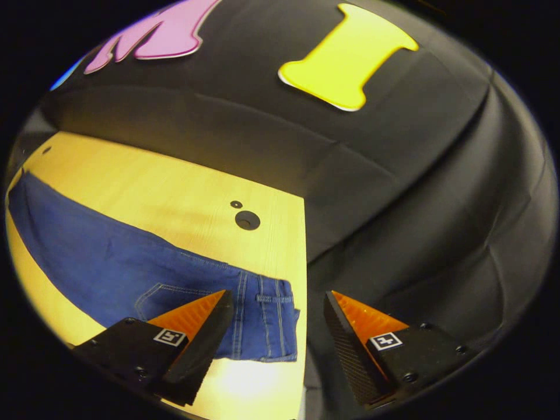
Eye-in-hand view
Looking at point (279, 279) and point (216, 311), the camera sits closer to point (216, 311).
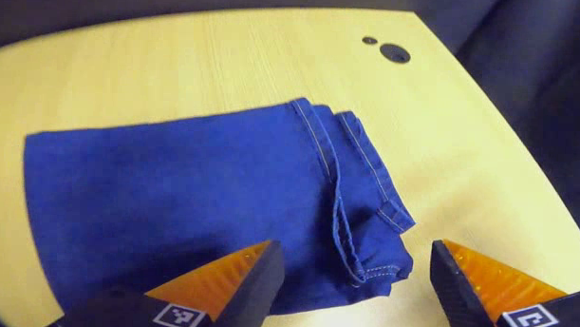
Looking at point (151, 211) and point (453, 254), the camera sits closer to point (453, 254).
